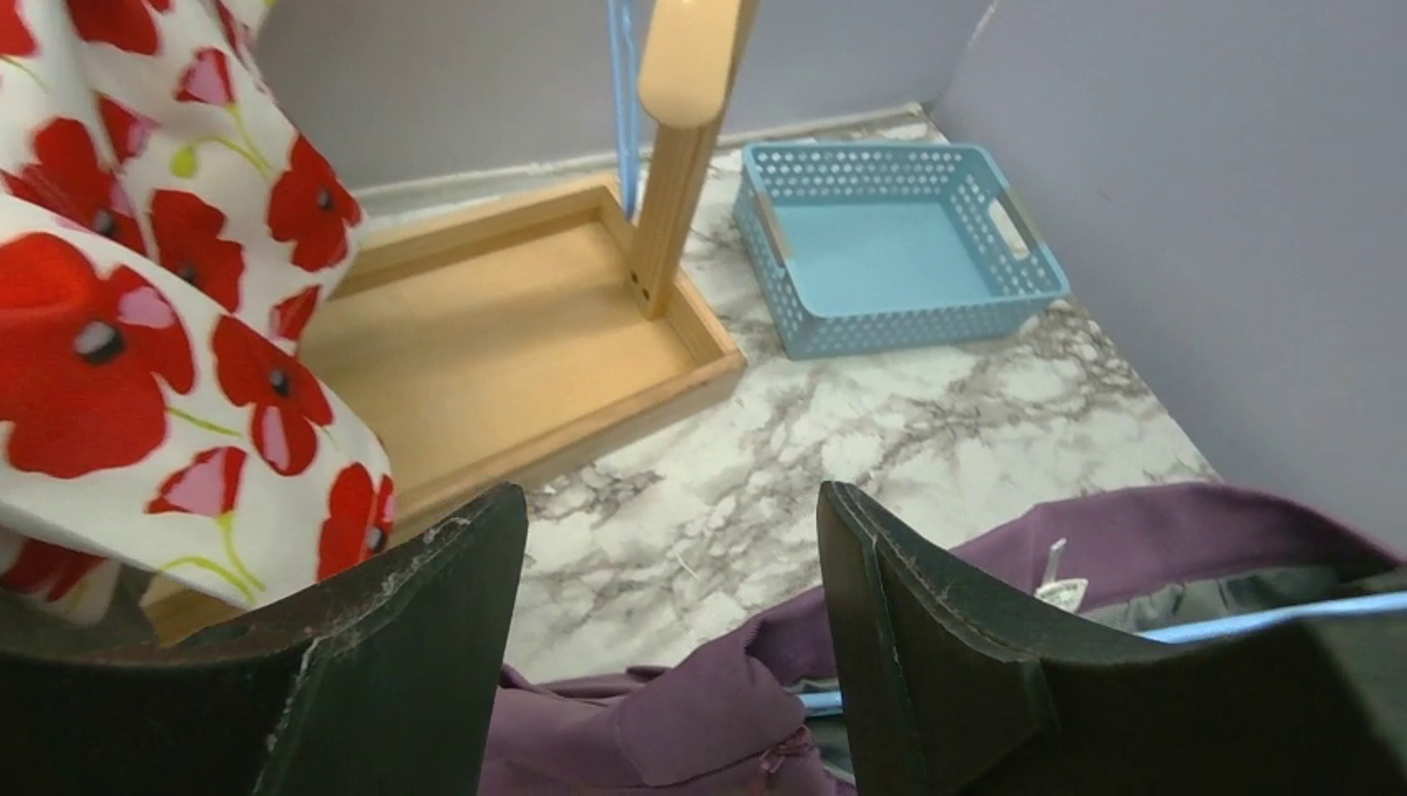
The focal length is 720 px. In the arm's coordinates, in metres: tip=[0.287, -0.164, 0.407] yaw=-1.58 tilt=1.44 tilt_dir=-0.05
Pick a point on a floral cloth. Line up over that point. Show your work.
Floral cloth: pixel (193, 465)
Where the gripper would land: (546, 747)
Error right in the image ≈ -0.119 m
Error up in the image ≈ 0.027 m
Image right, in the arm's axes = (cos(yaw), sin(yaw)) = (cos(-1.58), sin(-1.58)) = (-0.009, -1.000)
Image up, in the arm's axes = (-sin(yaw), cos(yaw)) = (1.000, -0.009)
Move = error right · image right + error up · image up = -0.119 · (-0.009, -1.000) + 0.027 · (1.000, -0.009) = (0.028, 0.119) m
Target = tip + move = (0.287, -0.164) + (0.028, 0.119) = (0.315, -0.045) m
Distance to move = √(0.028² + 0.119²) = 0.122 m
Lined up to begin with (within 0.02 m)? 0.122 ≥ 0.02, so no
